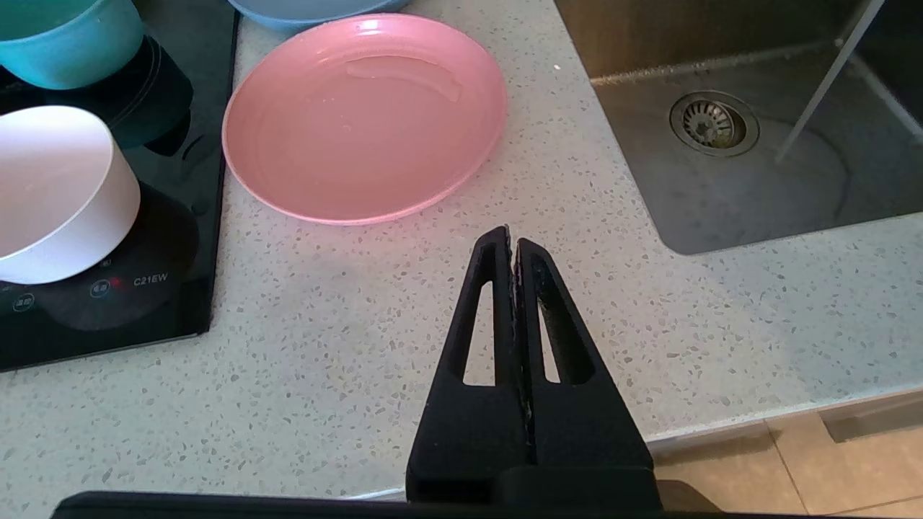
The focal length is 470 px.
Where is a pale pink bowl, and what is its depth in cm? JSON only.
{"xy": [366, 112], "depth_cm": 36.0}
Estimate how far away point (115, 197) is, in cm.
29.2
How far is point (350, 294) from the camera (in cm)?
28.2
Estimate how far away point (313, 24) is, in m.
0.389
